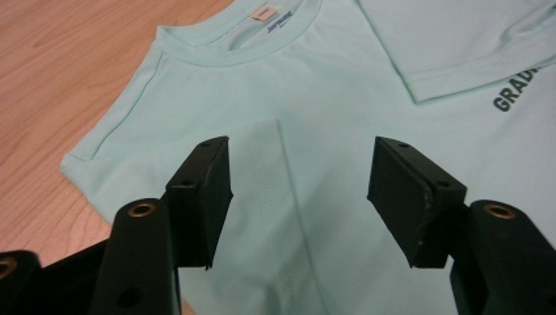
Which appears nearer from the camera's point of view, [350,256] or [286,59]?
[350,256]

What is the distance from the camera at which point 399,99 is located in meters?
0.17

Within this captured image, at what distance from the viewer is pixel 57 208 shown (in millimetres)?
153

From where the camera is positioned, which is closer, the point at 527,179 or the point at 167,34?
the point at 527,179

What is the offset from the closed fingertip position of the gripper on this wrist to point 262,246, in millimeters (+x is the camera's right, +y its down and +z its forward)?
(-17, 41, 28)

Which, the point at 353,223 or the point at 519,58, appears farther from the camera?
the point at 519,58

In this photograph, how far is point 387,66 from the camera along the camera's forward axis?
0.592 ft

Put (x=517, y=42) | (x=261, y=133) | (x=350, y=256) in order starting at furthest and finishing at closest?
(x=517, y=42) > (x=261, y=133) > (x=350, y=256)

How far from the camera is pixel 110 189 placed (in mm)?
155

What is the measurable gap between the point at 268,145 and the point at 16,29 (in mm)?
212

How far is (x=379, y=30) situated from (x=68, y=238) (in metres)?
0.22

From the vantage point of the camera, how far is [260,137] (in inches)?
6.42

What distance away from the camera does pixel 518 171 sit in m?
0.15

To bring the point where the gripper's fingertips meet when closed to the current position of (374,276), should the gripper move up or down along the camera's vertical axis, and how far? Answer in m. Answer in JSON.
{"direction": "down", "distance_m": 0.053}

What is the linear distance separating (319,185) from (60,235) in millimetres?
137

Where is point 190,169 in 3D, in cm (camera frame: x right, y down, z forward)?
(-2.5, 0.4, 8.2)

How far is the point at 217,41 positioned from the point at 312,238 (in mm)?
144

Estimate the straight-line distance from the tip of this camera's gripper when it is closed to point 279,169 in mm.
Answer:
44

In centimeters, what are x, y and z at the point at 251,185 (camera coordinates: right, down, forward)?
(-1.4, 1.5, 15.2)

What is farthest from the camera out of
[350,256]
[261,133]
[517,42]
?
[517,42]

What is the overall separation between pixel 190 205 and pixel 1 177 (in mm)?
160

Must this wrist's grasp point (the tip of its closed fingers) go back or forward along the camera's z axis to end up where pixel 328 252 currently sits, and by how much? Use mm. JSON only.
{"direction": "forward", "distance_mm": 25}

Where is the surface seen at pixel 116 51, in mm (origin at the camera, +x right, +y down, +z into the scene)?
(-112, -73, 196)

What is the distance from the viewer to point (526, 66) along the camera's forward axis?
177mm

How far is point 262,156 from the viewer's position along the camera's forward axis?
158 millimetres

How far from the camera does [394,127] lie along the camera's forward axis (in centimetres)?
16.2

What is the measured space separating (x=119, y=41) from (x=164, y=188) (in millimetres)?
120
